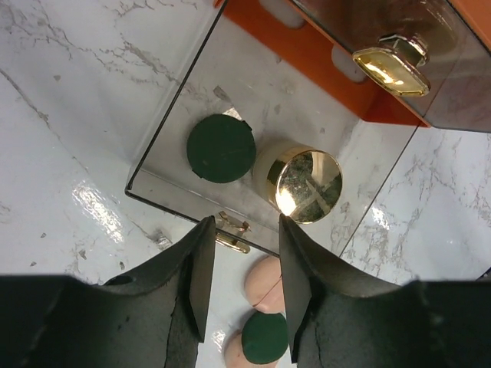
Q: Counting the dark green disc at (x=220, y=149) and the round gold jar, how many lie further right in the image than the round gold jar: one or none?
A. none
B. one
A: A
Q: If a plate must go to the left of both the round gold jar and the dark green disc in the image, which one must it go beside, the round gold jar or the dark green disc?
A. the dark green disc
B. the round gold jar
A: A
